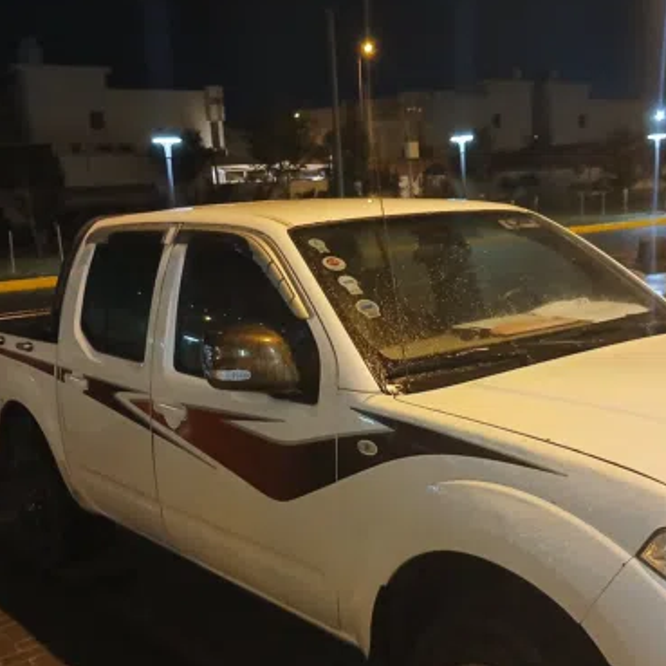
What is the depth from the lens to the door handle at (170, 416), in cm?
312.5
